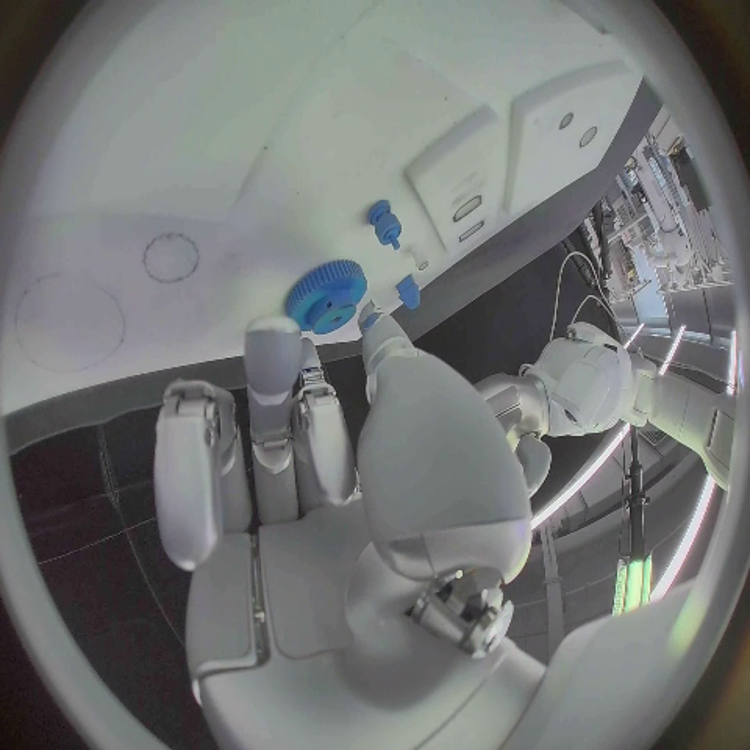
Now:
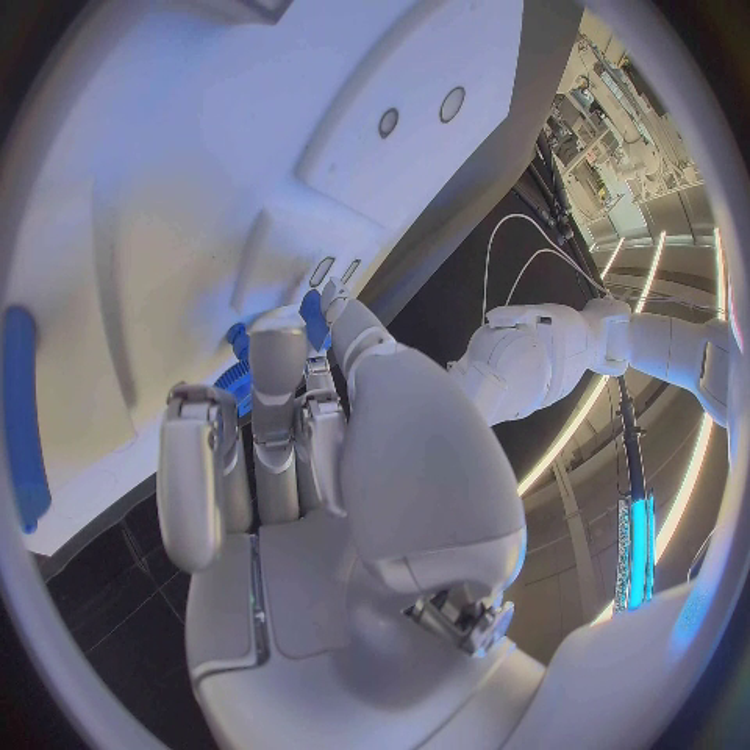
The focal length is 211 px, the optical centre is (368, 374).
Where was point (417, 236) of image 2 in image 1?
[503, 241]
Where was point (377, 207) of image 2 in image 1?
[520, 181]
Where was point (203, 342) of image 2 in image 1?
[356, 186]
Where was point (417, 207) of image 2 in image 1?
[525, 207]
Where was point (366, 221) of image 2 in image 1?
[505, 189]
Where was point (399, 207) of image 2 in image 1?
[523, 195]
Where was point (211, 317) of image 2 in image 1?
[387, 160]
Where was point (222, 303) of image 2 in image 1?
[405, 156]
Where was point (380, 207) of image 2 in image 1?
[520, 183]
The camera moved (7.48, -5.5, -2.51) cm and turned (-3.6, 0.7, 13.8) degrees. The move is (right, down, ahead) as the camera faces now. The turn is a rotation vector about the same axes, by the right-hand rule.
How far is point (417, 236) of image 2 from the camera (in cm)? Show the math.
In image 1: (503, 241)
Lens distortion: too large to triangulate
Depth ≈ 24.7 cm
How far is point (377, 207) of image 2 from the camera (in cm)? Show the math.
In image 1: (520, 181)
Lens distortion: too large to triangulate
Depth ≈ 12.7 cm
